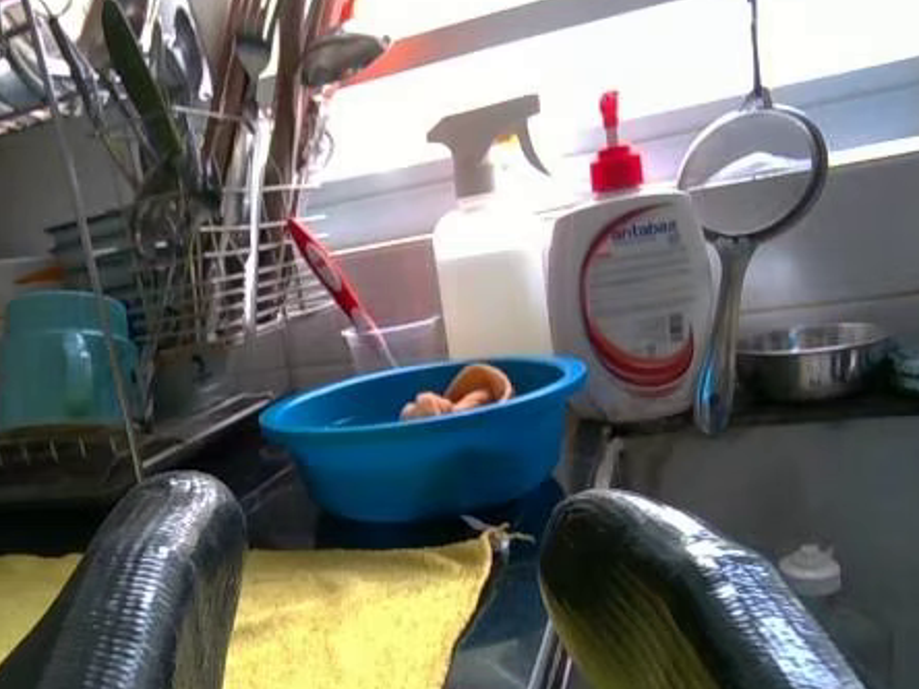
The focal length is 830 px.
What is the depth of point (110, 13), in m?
0.394
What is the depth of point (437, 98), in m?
0.577
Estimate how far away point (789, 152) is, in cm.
48.4
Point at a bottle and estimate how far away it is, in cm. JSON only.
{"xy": [628, 259], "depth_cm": 48.1}
